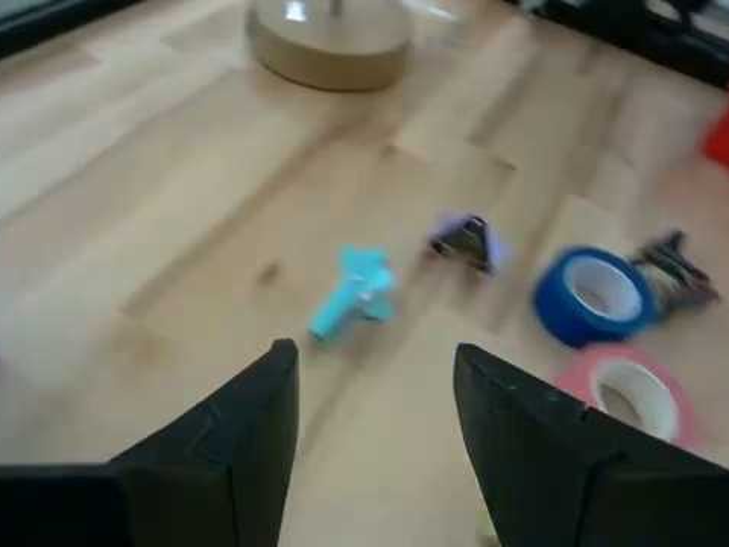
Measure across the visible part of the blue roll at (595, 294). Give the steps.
True span ≈ 6.6 cm
Endpoints: (544, 325), (635, 270)
Span in the image = sqrt((635 - 544)^2 + (325 - 270)^2) = 106 px
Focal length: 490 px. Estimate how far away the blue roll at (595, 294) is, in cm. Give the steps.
Depth = focal length * true span / span in the image = 490 * 6.6 / 106 = 30.5 cm
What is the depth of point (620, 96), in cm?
47.7
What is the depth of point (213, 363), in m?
0.253
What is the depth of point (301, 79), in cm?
39.6
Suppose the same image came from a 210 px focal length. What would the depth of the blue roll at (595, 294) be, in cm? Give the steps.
Depth = focal length * true span / span in the image = 210 * 6.6 / 106 = 13.1 cm
